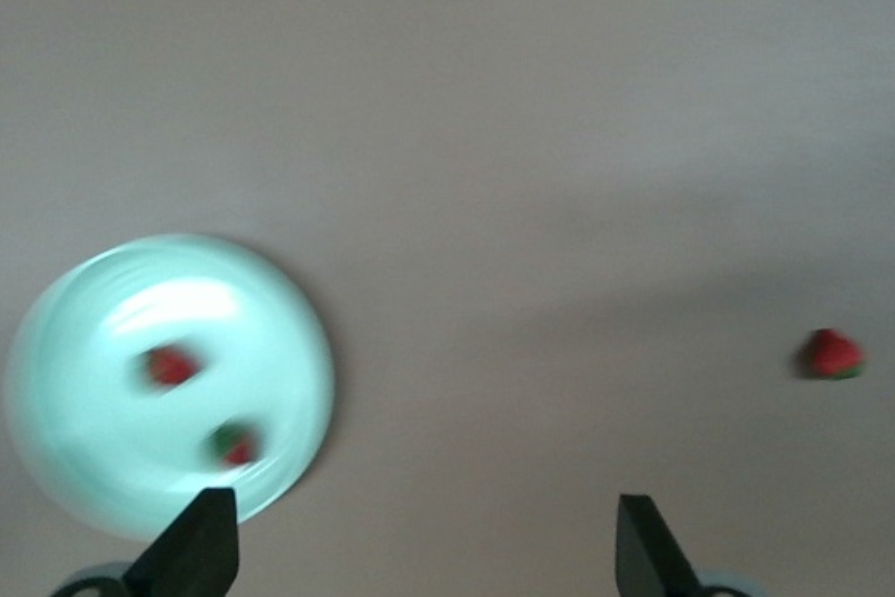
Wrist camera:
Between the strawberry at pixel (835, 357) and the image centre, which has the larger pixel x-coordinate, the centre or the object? the object
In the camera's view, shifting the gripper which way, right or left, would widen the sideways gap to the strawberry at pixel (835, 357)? left
